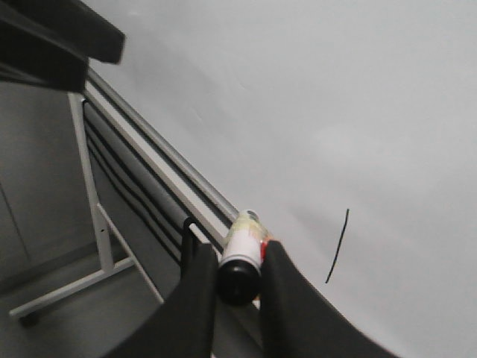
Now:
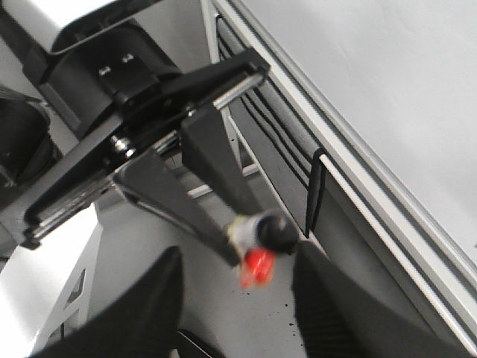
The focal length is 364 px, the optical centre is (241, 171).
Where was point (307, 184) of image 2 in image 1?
[179, 259]
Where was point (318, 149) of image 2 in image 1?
[187, 218]
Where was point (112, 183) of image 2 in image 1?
moved
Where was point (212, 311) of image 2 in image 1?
out of view
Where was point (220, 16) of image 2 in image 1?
[86, 100]
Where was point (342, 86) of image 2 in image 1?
[202, 148]
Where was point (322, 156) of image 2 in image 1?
[191, 226]
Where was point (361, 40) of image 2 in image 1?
[214, 103]
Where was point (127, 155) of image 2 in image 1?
out of view
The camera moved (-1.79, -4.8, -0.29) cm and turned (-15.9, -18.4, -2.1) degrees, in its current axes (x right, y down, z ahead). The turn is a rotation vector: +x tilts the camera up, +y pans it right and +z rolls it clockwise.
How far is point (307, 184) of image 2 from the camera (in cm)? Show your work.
Same point in image 1: (179, 259)
Lens distortion: small
Without the rotation = (179, 259) rotated by (15.9, 18.4, 2.1) degrees = (296, 155)
Disparity in y = 155 - 184 = -29 px
Pixels from centre = 155 - 171 = -16 px
Depth = (focal length × move down - pixels from centre × move ahead) / disparity = (364 × (-4.8) - (-16) × (-0.29)) / (-29) = (-1747.2 - 4.64) / (-29) = -1751.84 / (-29) = 60.4 cm
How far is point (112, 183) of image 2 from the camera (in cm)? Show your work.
Same point in image 1: it moved, so can't triangulate
Depth by eye ≈ 17.9 cm
